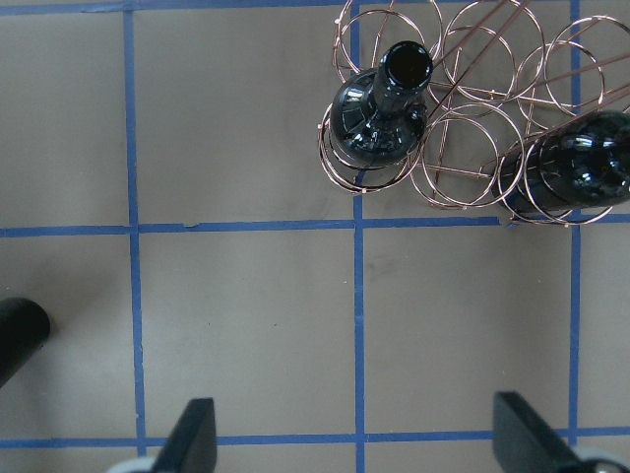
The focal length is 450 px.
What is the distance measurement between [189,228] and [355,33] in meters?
0.27

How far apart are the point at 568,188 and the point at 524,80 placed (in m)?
0.20

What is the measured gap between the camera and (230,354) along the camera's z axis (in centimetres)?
50.2

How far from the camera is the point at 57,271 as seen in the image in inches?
19.61

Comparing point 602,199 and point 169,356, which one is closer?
point 602,199

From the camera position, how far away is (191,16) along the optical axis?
1.582 feet

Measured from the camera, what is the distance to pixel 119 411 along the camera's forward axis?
506mm

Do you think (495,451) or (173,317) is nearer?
(495,451)

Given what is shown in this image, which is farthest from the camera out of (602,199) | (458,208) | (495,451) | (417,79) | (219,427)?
(219,427)

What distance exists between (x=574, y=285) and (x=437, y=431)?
220 millimetres

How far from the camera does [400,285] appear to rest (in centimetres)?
49.7

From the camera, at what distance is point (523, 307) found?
19.59 inches

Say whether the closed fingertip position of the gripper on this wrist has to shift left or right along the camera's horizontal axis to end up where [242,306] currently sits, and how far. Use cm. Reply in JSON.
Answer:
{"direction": "left", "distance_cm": 9.7}

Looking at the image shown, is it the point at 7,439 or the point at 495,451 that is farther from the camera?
the point at 7,439

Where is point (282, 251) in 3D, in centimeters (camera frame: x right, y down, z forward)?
(-4.2, 2.0, 49.6)

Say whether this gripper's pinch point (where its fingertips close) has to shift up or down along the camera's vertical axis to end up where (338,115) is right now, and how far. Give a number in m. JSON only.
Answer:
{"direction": "up", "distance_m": 0.145}

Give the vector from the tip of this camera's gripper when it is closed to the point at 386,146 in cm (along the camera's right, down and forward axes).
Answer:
(3.5, -12.1, 16.1)

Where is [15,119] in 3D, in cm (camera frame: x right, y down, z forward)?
(-33.0, -12.3, 48.9)

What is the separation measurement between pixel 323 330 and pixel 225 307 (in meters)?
0.11

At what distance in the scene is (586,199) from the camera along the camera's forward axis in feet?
1.09

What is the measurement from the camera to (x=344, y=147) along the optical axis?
33.3 centimetres

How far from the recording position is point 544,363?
50.1 centimetres

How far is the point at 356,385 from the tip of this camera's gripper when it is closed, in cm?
36.1

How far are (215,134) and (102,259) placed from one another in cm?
18.4

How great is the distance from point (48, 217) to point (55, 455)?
269 millimetres

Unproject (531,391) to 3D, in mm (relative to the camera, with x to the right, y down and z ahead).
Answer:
(233, 175, 502)

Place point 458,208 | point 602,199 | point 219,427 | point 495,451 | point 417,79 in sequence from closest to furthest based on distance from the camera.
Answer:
point 495,451, point 417,79, point 602,199, point 458,208, point 219,427
